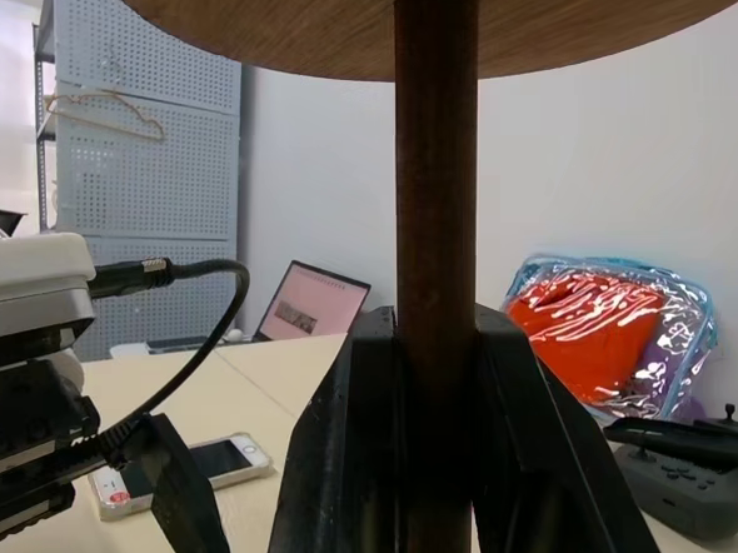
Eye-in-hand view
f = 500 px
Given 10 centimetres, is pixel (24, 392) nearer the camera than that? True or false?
False
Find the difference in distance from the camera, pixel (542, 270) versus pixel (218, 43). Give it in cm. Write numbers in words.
Fifty-seven centimetres
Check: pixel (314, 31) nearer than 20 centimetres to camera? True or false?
True
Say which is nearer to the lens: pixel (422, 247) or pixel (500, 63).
Pixel (422, 247)
